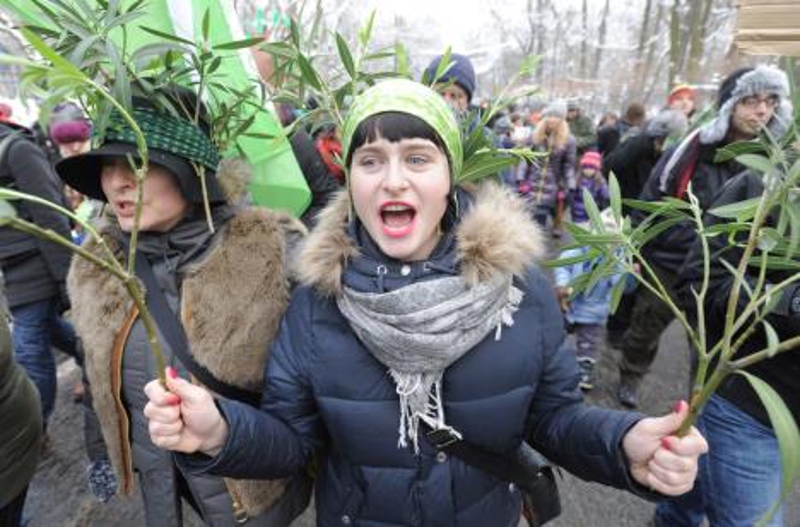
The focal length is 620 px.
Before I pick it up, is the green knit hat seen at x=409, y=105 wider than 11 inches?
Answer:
No.
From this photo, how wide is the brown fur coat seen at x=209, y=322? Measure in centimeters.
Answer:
49.6
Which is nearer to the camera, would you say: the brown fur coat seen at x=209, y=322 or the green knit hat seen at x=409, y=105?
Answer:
green knit hat
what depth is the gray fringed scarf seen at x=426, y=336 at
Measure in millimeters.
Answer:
925
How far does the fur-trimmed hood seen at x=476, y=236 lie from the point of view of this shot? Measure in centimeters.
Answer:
97.5
